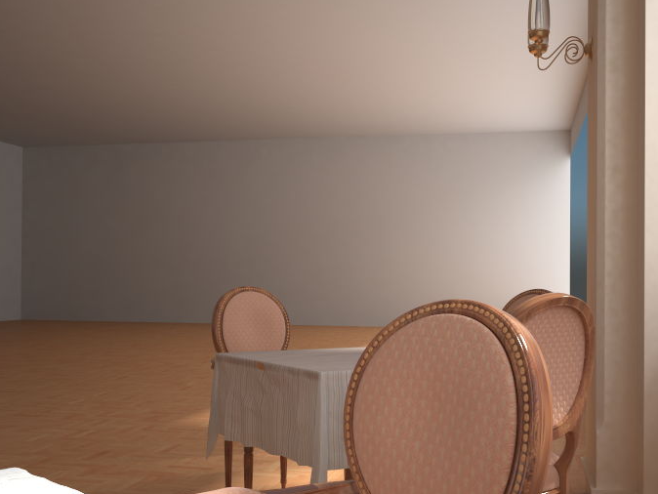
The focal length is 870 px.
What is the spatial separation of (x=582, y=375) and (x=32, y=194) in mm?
19132

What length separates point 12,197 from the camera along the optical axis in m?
19.7

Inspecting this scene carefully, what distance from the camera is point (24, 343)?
12.7 meters

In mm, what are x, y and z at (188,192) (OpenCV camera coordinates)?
(-3100, -1195, 19152)

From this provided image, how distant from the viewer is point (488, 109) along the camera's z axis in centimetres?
1543

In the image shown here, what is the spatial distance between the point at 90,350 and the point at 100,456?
708 cm

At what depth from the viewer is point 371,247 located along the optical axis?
1820 cm

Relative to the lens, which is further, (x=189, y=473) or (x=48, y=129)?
(x=48, y=129)

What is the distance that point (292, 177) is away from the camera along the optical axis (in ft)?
61.2

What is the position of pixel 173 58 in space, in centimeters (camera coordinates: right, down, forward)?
(-214, -259, 1195)

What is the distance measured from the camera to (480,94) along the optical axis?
14.2 meters

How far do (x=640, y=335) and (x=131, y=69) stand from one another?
10623mm

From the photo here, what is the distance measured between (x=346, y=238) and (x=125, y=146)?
5.50m

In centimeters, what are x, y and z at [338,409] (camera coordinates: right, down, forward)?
(3, 51, 268)

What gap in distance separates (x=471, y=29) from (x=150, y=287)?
10979 mm

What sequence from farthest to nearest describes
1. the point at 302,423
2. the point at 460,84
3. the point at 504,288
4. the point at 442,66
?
1. the point at 504,288
2. the point at 460,84
3. the point at 442,66
4. the point at 302,423

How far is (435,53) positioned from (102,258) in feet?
34.9

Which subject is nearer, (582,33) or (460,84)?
(582,33)

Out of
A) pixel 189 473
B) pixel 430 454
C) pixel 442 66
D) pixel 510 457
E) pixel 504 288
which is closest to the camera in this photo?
pixel 510 457

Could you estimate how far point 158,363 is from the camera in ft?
32.1

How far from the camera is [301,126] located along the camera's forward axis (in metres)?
17.2

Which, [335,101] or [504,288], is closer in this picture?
[335,101]

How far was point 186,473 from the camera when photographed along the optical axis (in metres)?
4.23
